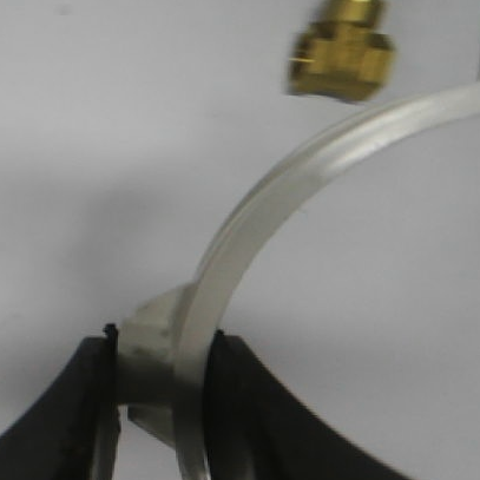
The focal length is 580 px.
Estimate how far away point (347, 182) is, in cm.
25.7
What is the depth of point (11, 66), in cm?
23.4
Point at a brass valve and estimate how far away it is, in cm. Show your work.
Position in the image: (341, 60)
Opposite edges: (296, 44), (390, 44)
Span in the image = 390 - 296 = 94 px
Physical span ~ 3.7 cm
Distance from the camera = focal length * physical span / span in the image = 580 * 3.7 / 94 = 22.8 cm
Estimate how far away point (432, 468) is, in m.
0.27
